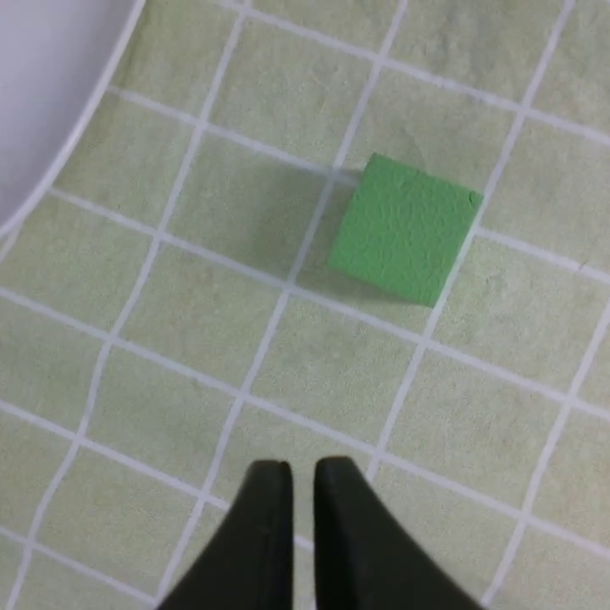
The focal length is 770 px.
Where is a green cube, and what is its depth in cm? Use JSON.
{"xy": [410, 214], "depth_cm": 21.9}
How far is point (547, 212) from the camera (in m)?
0.248
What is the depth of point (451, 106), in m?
0.252
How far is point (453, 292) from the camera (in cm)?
25.2
